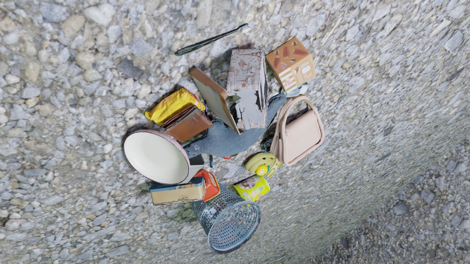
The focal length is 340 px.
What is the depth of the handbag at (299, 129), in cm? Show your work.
Edge pixels: (269, 149), (318, 113)
Actual span across the line of sight ≈ 20.1 cm
Span in the image = √((318 − 269)² + (149 − 113)²) = 61 px
Depth = focal length × actual span ÷ span in the image = 340 × 20.1 ÷ 61 = 112.0 cm
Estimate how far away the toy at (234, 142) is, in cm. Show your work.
Edge pixels: (183, 146), (280, 108)
Actual span across the line of sight ≈ 30.1 cm
Span in the image = √((280 − 183)² + (146 − 108)²) = 104 px
Depth = focal length × actual span ÷ span in the image = 340 × 30.1 ÷ 104 = 98.4 cm
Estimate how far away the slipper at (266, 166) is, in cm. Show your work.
Edge pixels: (270, 152), (252, 173)
Actual span across the line of sight ≈ 10.4 cm
Span in the image = √((270 − 252)² + (173 − 152)²) = 28 px
Depth = focal length × actual span ÷ span in the image = 340 × 10.4 ÷ 28 = 126.3 cm
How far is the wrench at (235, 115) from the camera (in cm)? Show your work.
Edge pixels: (235, 103), (228, 159)
Actual span across the line of sight ≈ 18.0 cm
Span in the image = √((235 − 228)² + (159 − 103)²) = 56 px
Depth = focal length × actual span ÷ span in the image = 340 × 18.0 ÷ 56 = 109.3 cm
